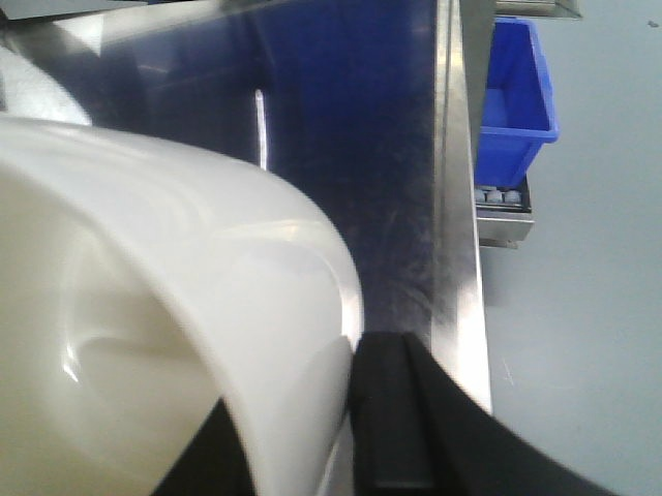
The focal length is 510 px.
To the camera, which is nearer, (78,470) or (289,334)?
(289,334)

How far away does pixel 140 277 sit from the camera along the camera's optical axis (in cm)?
16.5

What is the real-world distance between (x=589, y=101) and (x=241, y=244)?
166.0 centimetres

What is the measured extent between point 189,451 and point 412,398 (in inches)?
1.52

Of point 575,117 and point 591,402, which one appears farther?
point 575,117

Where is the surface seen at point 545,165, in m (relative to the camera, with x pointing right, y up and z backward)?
(0.565, 0.176, -1.388)

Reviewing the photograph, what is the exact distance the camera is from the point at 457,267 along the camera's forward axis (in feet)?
1.133

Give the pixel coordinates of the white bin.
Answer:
(156, 309)

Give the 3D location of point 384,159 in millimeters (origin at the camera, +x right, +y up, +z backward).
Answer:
(40, 57, -408)

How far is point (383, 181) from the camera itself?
0.394m

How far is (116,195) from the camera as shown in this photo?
81mm

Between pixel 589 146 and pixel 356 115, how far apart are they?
1.201 m

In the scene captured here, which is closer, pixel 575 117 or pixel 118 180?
pixel 118 180

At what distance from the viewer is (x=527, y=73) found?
1185mm

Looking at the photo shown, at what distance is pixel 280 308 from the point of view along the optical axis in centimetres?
8.9

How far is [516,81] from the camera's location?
122.6cm

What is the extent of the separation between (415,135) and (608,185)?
1.133 meters

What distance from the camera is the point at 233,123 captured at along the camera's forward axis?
0.457 metres
